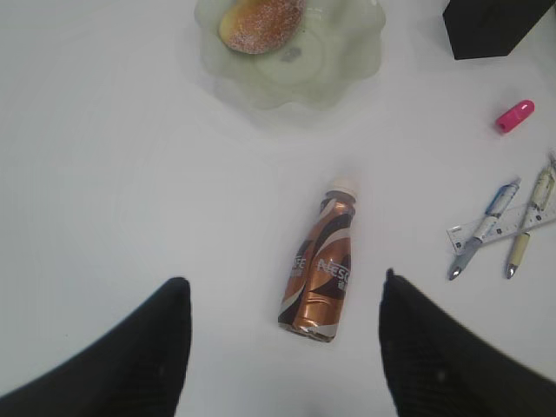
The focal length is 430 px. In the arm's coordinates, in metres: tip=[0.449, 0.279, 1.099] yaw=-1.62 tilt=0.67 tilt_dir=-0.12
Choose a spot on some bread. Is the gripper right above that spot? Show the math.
Bread: pixel (257, 26)
Where the gripper would land: (260, 323)
Error right in the picture ~ -0.013 m
Error up in the picture ~ 0.321 m
Picture right, in the arm's axes = (cos(yaw), sin(yaw)) = (cos(-1.62), sin(-1.62)) = (-0.049, -0.999)
Picture up, in the arm's axes = (-sin(yaw), cos(yaw)) = (0.999, -0.049)
Move = error right * picture right + error up * picture up = -0.013 * (-0.049, -0.999) + 0.321 * (0.999, -0.049) = (0.321, -0.003) m
New position = tip + move = (0.449, 0.279) + (0.321, -0.003) = (0.770, 0.276) m
Length of the move = sqrt(0.321**2 + (-0.003)**2) = 0.321 m
Lined up (within 0.02 m)? 0.321 >= 0.02, so no
